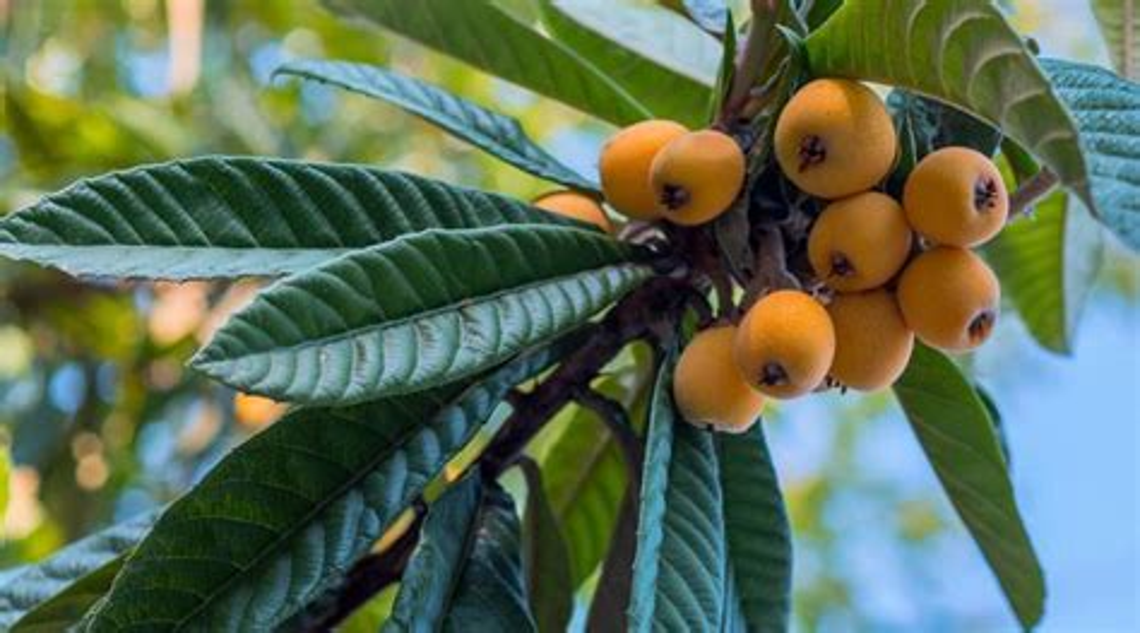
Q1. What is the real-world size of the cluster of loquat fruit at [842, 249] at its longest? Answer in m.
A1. 0.134

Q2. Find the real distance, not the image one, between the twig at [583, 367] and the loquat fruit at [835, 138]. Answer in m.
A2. 0.144

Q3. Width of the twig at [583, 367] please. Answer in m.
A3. 0.010

